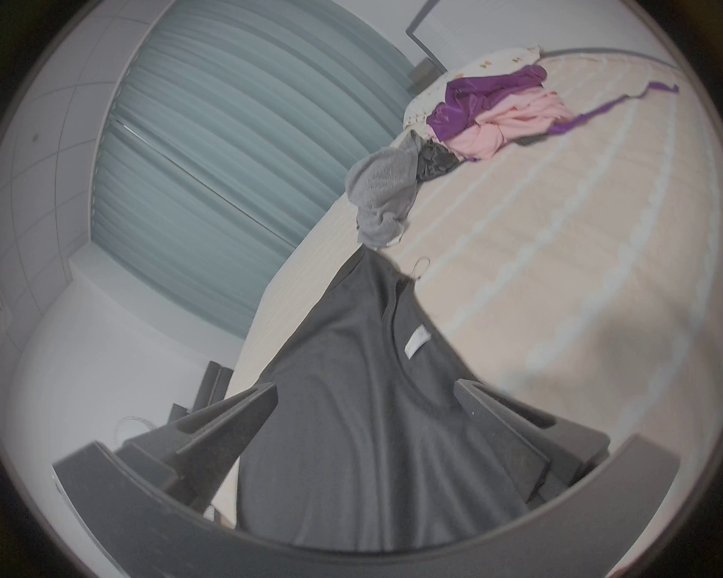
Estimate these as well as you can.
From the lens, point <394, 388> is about 18.3 cm away.
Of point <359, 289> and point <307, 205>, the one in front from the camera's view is point <359, 289>.
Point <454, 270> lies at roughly 21.2 cm from the camera.
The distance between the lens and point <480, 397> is 6.8 cm.
